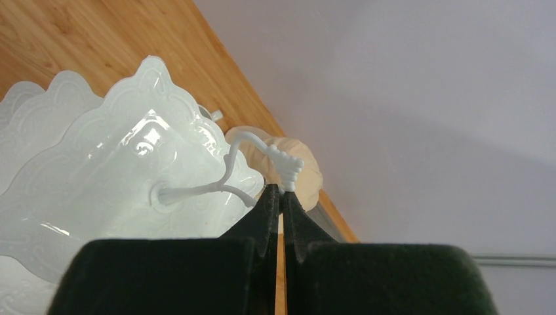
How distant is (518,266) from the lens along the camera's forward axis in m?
0.829

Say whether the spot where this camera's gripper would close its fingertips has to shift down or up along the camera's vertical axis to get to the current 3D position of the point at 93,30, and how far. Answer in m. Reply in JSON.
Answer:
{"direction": "up", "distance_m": 0.217}

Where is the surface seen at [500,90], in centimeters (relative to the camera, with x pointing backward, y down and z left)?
(-52.6, -13.1, -40.9)

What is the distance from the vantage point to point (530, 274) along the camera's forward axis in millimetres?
820

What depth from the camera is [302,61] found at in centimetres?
61.6

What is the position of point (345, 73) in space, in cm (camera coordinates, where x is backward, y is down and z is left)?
(-60.4, -18.7, -13.3)

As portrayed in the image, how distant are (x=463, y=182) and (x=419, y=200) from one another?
0.428 feet

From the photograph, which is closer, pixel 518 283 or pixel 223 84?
pixel 223 84

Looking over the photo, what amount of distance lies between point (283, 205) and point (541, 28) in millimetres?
570

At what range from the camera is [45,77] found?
36.9cm

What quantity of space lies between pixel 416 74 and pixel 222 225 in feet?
1.652

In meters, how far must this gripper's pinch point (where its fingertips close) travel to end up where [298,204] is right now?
0.031

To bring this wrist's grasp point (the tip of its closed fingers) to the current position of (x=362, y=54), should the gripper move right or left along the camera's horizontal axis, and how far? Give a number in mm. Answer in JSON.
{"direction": "right", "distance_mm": 160}

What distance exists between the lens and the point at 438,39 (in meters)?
0.500

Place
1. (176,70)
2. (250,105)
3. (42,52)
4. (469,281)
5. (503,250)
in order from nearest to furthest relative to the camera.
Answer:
(469,281), (42,52), (176,70), (250,105), (503,250)

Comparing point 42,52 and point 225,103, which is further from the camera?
point 225,103

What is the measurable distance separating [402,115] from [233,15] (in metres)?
0.426

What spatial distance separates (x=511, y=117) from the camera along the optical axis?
553 millimetres

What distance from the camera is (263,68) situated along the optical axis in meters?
0.660

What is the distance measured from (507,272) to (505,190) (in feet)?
1.126

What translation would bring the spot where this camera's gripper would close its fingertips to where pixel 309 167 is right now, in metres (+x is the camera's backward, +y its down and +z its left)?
(-0.462, -0.003, -0.058)

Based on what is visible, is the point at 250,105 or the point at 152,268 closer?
the point at 152,268

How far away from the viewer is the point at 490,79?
518mm

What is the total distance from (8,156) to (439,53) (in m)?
0.620

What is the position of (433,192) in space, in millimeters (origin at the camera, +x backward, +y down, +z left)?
(-760, 86, -406)

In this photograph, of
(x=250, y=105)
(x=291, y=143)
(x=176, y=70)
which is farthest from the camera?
(x=250, y=105)

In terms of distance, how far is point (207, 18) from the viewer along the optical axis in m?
0.617
